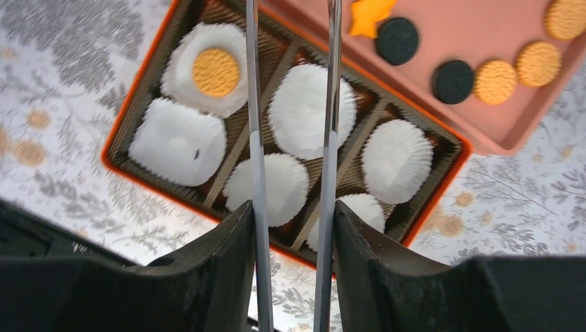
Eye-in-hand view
Without any mirroring error, which side of the gripper does the black cookie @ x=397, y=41 show up on in the camera image, left or right?
Right.
Assuming x increases rightward, does the black cookie have a larger x-coordinate than the image's centre pixel?
Yes.
